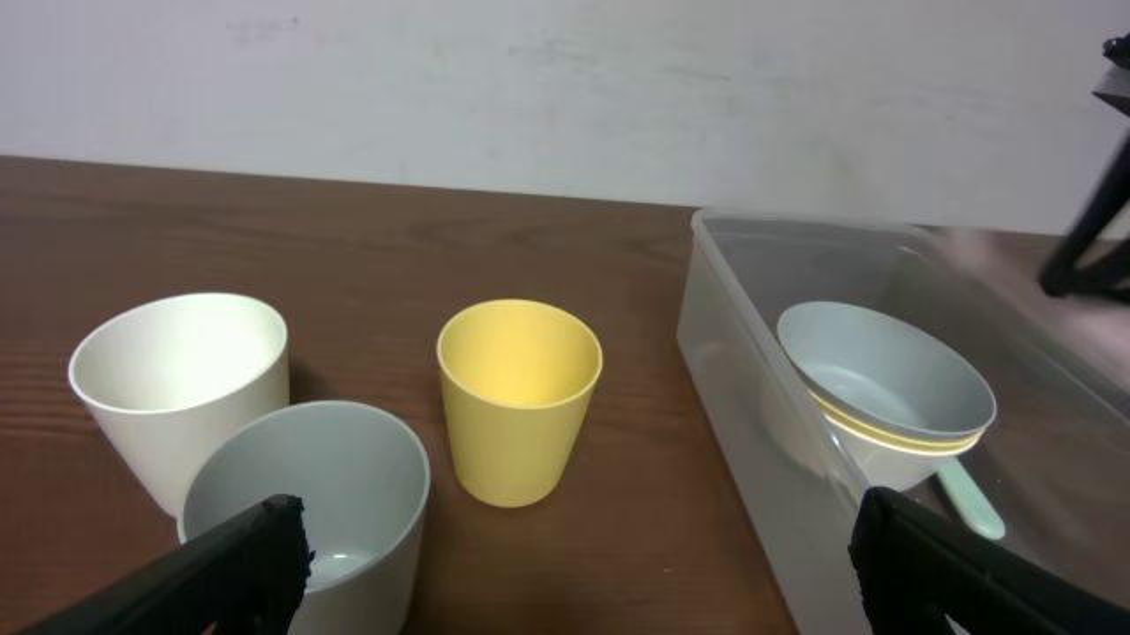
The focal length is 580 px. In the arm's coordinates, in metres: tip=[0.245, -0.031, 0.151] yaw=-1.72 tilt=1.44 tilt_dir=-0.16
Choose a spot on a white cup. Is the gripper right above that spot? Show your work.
White cup: pixel (179, 367)
Going straight down, the gripper lands: below the image
Error right in the image ≈ -0.167 m
Error up in the image ≈ 0.147 m
Image right, in the arm's axes = (cos(yaw), sin(yaw)) = (cos(-1.72), sin(-1.72)) = (-0.149, -0.989)
Image up, in the arm's axes = (-sin(yaw), cos(yaw)) = (0.989, -0.149)
Move = error right × image right + error up × image up = -0.167 × (-0.149, -0.989) + 0.147 × (0.989, -0.149) = (0.170, 0.143) m
Goal = tip + move = (0.245, -0.031) + (0.170, 0.143) = (0.415, 0.112) m
Distance to move = √(0.170² + 0.143²) = 0.222 m
Lined up (within 0.02 m)? 0.222 ≥ 0.02, so no
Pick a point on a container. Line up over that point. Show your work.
Container: pixel (1046, 464)
Going straight down, the gripper lands: below the image
Error right in the image ≈ 0.281 m
Error up in the image ≈ 0.155 m
Image right, in the arm's axes = (cos(yaw), sin(yaw)) = (cos(-1.72), sin(-1.72)) = (-0.149, -0.989)
Image up, in the arm's axes = (-sin(yaw), cos(yaw)) = (0.989, -0.149)
Move = error right × image right + error up × image up = 0.281 × (-0.149, -0.989) + 0.155 × (0.989, -0.149) = (0.111, -0.301) m
Goal = tip + move = (0.245, -0.031) + (0.111, -0.301) = (0.356, -0.332) m
Distance to move = √(0.111² + (-0.301)²) = 0.321 m
Lined up already (within 0.02 m)? 0.321 ≥ 0.02, so no
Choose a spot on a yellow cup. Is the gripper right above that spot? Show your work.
Yellow cup: pixel (519, 353)
Going straight down, the gripper lands: below the image
Error right in the image ≈ -0.010 m
Error up in the image ≈ 0.181 m
Image right, in the arm's axes = (cos(yaw), sin(yaw)) = (cos(-1.72), sin(-1.72)) = (-0.149, -0.989)
Image up, in the arm's axes = (-sin(yaw), cos(yaw)) = (0.989, -0.149)
Move = error right × image right + error up × image up = -0.010 × (-0.149, -0.989) + 0.181 × (0.989, -0.149) = (0.180, -0.017) m
Goal = tip + move = (0.245, -0.031) + (0.180, -0.017) = (0.425, -0.048) m
Distance to move = √(0.180² + (-0.017)²) = 0.181 m
Lined up (within 0.02 m)? 0.181 ≥ 0.02, so no
